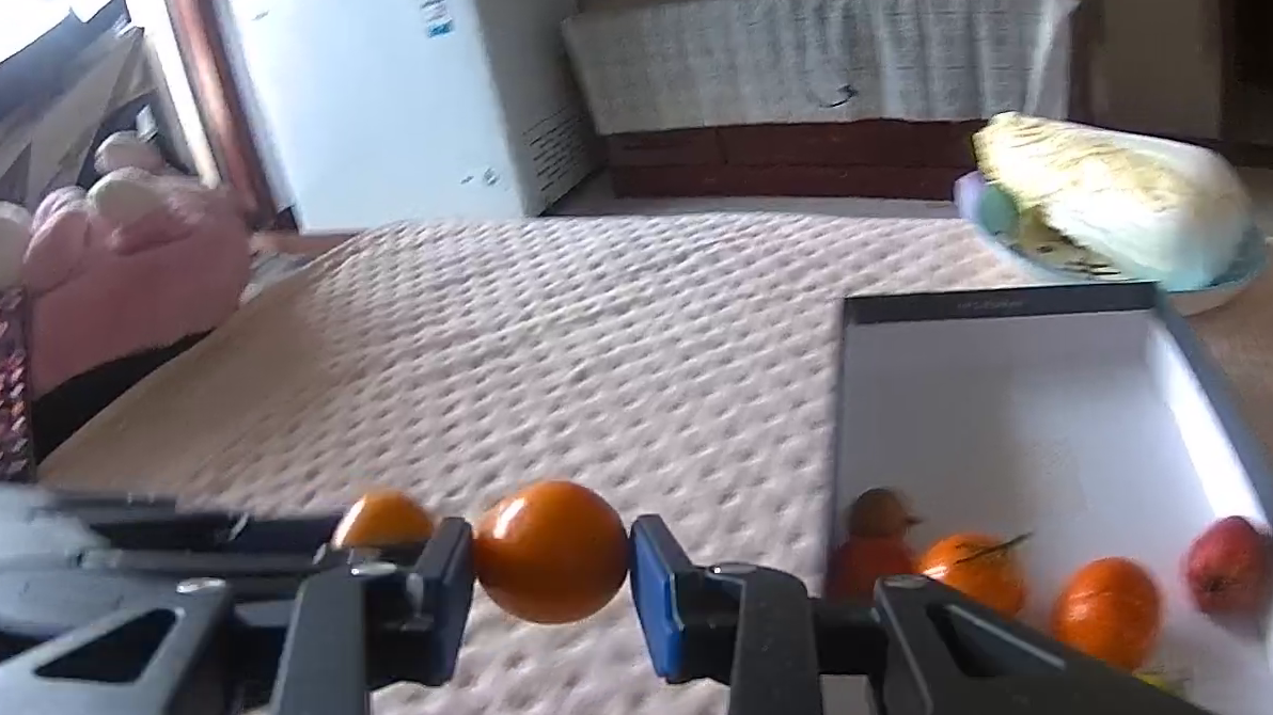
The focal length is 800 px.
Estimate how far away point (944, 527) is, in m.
0.279
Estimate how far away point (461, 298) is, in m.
0.584
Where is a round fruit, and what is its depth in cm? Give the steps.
Pixel: (548, 550)
Endpoints: (487, 592), (617, 516)
Apparent size = √((617 - 487)² + (592 - 516)²) = 151 px
Actual size ≈ 2.8 cm
Distance = focal length · actual size / apparent size = 800 · 2.8 / 151 = 14.8 cm
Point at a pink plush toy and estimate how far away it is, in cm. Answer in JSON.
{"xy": [134, 265], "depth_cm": 56.0}
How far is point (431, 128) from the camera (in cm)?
201.0
